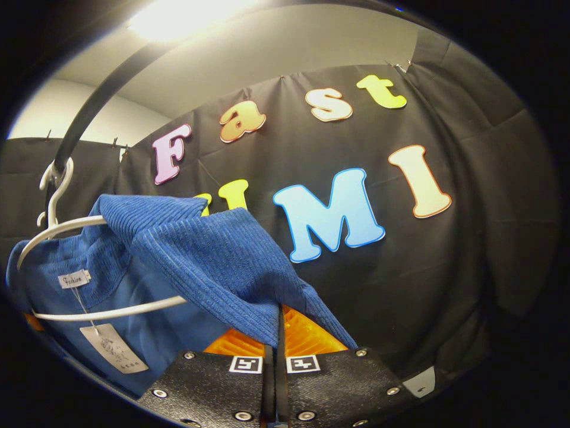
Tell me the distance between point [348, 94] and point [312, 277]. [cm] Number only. 88.9
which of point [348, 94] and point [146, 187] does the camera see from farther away point [146, 187]
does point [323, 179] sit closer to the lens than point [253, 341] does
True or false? false
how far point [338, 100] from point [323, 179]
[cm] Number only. 43.8
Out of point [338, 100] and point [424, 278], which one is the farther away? point [338, 100]
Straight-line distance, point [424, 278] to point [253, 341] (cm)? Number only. 70.8
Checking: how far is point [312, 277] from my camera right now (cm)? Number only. 63.7
